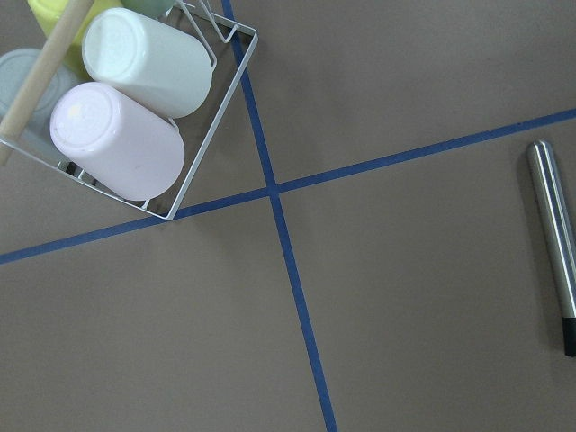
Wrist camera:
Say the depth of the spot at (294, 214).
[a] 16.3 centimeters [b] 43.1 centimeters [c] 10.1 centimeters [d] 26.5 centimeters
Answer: b
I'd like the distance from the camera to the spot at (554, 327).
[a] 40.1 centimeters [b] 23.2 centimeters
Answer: a
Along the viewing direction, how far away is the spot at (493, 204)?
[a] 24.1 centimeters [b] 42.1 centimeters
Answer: b
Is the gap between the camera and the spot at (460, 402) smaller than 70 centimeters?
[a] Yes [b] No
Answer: a
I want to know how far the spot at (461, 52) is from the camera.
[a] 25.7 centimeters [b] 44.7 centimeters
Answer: b
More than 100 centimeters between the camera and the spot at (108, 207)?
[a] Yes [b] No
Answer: b
